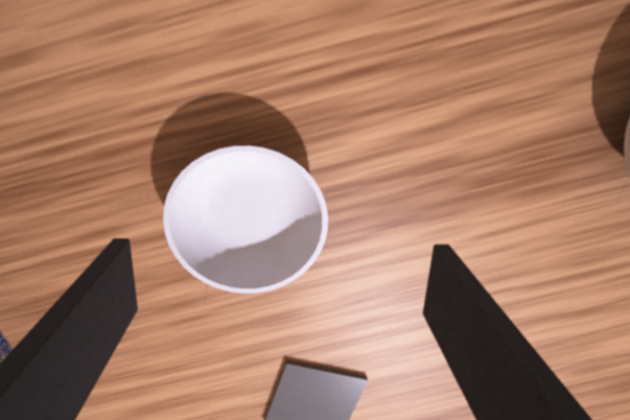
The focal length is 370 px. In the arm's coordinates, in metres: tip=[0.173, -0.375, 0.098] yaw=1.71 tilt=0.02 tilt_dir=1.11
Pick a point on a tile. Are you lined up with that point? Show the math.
Tile: at (315, 399)
Going straight down, the gripper lands at: (280, 162)
Offset right in the image ≈ 0.029 m
Offset up in the image ≈ -0.190 m
Image right, in the arm's axes = (cos(yaw), sin(yaw)) = (cos(1.71), sin(1.71)) = (-0.139, 0.990)
Image up, in the arm's axes = (-sin(yaw), cos(yaw)) = (-0.990, -0.139)
Move = offset right × image right + offset up × image up = 0.029 × (-0.139, 0.990) + (-0.190) × (-0.990, -0.139) = (0.184, 0.055) m
New position = tip + move = (0.173, -0.375) + (0.184, 0.055) = (0.357, -0.320) m
Length of the move = √(0.184² + 0.055²) = 0.192 m
Lined up (within 0.02 m)? 0.192 ≥ 0.02, so no
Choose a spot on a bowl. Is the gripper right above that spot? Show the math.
Bowl: at (246, 219)
Going straight down, the gripper lands at: (280, 162)
Offset right in the image ≈ -0.021 m
Offset up in the image ≈ -0.041 m
Image right, in the arm's axes = (cos(yaw), sin(yaw)) = (cos(1.71), sin(1.71)) = (-0.139, 0.990)
Image up, in the arm's axes = (-sin(yaw), cos(yaw)) = (-0.990, -0.139)
Move = offset right × image right + offset up × image up = -0.021 × (-0.139, 0.990) + (-0.041) × (-0.990, -0.139) = (0.044, -0.015) m
New position = tip + move = (0.173, -0.375) + (0.044, -0.015) = (0.217, -0.390) m
Length of the move = √(0.044² + (-0.015)²) = 0.046 m
Lined up (within 0.02 m)? 0.046 ≥ 0.02, so no
